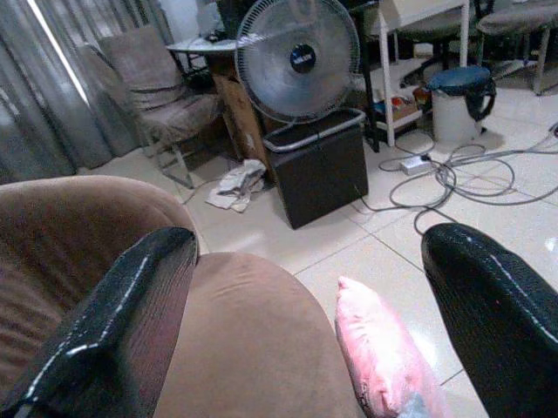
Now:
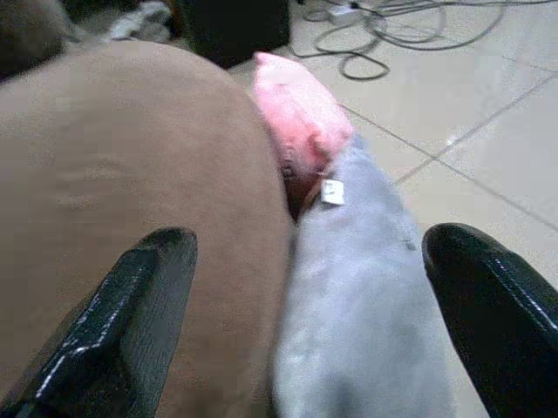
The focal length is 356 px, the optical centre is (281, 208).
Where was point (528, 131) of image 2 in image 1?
out of view
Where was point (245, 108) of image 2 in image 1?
[333, 353]
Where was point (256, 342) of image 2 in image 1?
out of view
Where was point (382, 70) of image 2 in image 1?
hidden
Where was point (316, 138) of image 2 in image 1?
[386, 393]
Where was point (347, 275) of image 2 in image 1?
out of view
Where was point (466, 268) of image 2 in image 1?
on the gripper
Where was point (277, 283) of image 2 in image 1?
out of view
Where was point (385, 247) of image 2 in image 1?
out of view
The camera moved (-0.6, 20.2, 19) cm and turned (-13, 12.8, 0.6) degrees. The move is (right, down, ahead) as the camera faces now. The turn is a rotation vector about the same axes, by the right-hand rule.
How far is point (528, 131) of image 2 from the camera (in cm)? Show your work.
Same point in image 1: out of view, so can't triangulate
Estimated depth ≈ 87.1 cm
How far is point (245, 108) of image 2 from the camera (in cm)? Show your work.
Same point in image 1: (333, 353)
Lens distortion: small
Corrected for the turn = (333, 353) rotated by (13, -12.8, -0.6) degrees = (253, 264)
Parallax in y = 264 − 108 = 156 px
Pixels from centre = 264 − 208 = 56 px
Depth = (focal length × move down − pixels from centre × move ahead) ÷ parallax = (356 × 20.2 − 56 × 19) ÷ 156 = (7191.2 − 1064) ÷ 156 = 6127.2 ÷ 156 = 39.3 cm
